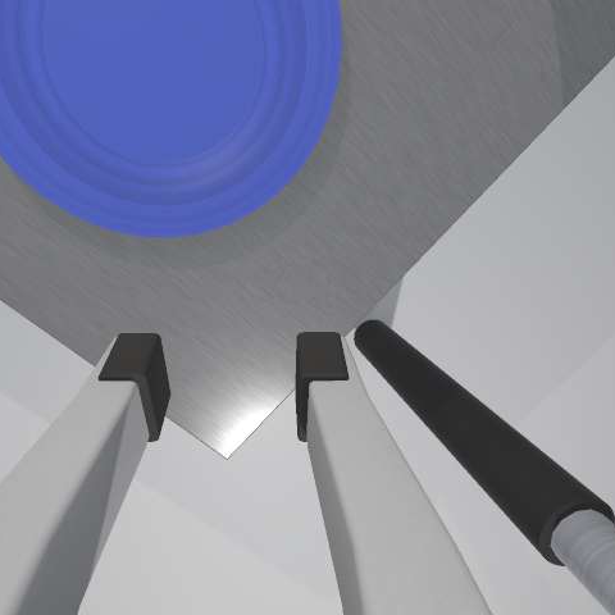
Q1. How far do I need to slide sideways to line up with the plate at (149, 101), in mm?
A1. Left by 81 mm

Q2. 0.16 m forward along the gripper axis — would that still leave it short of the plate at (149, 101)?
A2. Yep

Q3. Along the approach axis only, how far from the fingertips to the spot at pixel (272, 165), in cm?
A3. 26.2 cm

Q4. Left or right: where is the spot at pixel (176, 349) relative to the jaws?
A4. Left

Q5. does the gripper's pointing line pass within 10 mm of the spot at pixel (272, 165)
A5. Nope

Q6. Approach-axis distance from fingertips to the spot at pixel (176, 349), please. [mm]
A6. 223 mm

